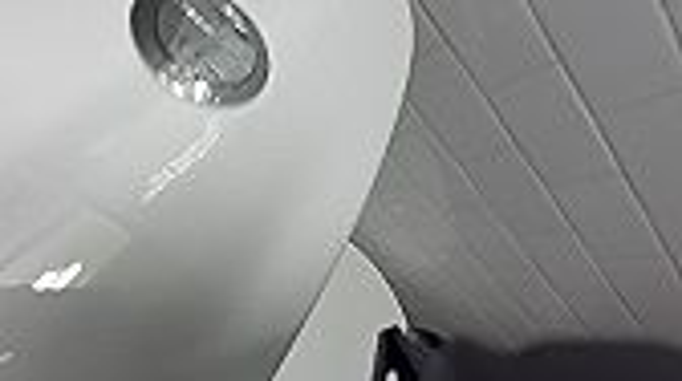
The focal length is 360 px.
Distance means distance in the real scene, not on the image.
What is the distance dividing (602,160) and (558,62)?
0.408ft

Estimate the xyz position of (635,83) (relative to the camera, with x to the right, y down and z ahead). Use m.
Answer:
(0.264, -0.104, 0.320)

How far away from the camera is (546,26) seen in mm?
317

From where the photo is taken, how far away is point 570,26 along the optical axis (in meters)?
0.310

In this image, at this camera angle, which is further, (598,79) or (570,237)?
(570,237)

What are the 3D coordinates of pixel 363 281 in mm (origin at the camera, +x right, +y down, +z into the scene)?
(51, 152, 682)

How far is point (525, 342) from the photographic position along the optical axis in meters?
0.737

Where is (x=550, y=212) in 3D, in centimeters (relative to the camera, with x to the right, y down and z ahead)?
(27.3, 1.6, 46.4)

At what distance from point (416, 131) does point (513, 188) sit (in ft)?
0.470

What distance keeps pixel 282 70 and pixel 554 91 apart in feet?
0.980

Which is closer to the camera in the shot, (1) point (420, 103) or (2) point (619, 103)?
(2) point (619, 103)

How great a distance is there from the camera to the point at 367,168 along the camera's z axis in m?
0.209

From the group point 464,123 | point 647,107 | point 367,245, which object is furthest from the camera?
point 367,245

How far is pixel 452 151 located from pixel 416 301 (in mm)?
455

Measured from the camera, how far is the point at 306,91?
0.188m

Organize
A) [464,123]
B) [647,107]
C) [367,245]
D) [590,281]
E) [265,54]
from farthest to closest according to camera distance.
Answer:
[367,245] > [590,281] > [464,123] > [647,107] > [265,54]

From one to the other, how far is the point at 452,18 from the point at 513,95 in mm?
101

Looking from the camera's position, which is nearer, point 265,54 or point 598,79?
point 265,54

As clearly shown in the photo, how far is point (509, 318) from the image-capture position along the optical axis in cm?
69.5

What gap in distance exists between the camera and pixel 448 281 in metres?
0.689

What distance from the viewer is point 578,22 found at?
30.6 cm

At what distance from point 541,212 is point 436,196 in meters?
0.136

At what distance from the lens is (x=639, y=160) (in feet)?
1.205
